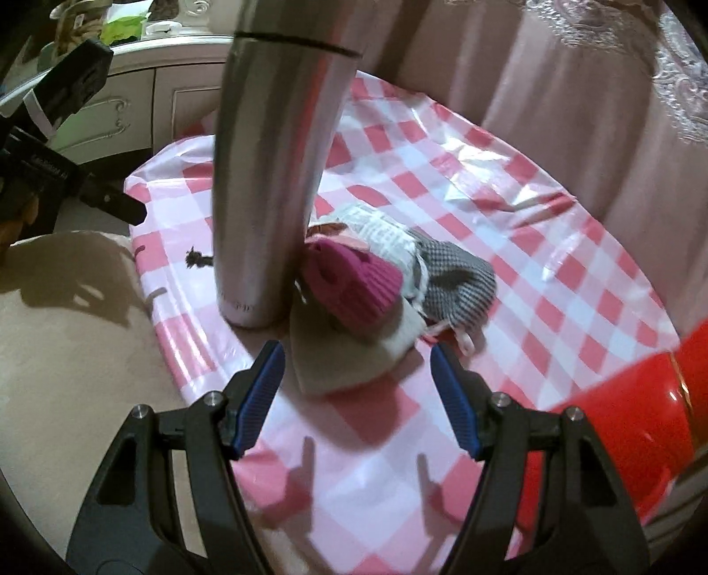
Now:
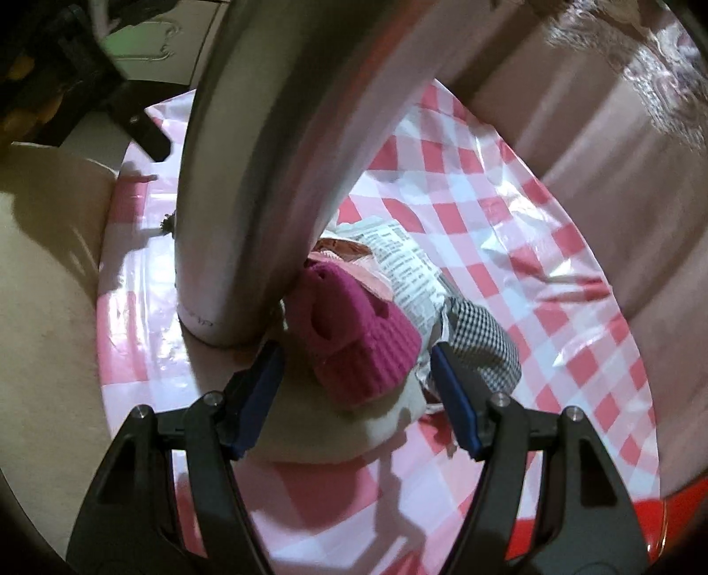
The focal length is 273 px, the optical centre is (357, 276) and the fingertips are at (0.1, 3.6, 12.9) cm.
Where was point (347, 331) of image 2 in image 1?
[345, 274]
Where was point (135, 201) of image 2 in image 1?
[158, 249]
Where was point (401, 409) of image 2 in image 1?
[406, 328]
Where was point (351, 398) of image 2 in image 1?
[364, 323]
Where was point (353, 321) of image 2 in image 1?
[348, 269]
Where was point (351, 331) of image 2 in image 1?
[348, 274]
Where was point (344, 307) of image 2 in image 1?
[338, 262]
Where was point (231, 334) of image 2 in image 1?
[268, 314]
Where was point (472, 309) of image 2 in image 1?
[438, 245]
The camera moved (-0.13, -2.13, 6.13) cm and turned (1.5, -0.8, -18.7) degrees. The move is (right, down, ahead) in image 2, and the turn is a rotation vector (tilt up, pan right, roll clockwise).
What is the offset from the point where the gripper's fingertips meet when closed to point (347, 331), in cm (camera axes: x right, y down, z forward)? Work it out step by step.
Match in image 1: (345, 274)
Lens distortion: small
With the camera's turn undone = (345, 274) rotated by (-1.5, 0.8, 18.7) degrees = (349, 278)
Disparity in y = 278 - 331 = -53 px
Pixels from centre = 278 - 276 = 2 px
Depth = (focal length · move down - pixels from centre · move ahead) / disparity = (273 · (-2.13) - 2 · 6.13) / (-53) = (-581.49 - 12.26) / (-53) = -593.75 / (-53) = 11.2 cm
Right of the camera = (x - centre x) · depth / focal length = (347 - 357) · 11.2 / 273 = -0.4 cm
Down from the camera = (y - centre y) · depth / focal length = (331 - 276) · 11.2 / 273 = 2.3 cm
Offset = (right, down, depth) - fingertips = (-0.4, 2.3, 11.2) - (0.1, 3.6, 12.9) = (-0.5, -1.3, -1.7) cm
Between the fingers? maybe
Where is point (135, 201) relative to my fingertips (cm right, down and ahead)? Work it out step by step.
Match in image 1: (158, 249)
Lens distortion: too large to triangulate
Depth by eye ≈ 15.5 cm
Right of the camera ≈ -17.6 cm
Down from the camera ≈ -5.9 cm
Offset = (right, down, depth) - fingertips = (-17.6, -5.9, 15.5) - (0.1, 3.6, 12.9) = (-17.7, -9.5, 2.6) cm
Between the fingers? no
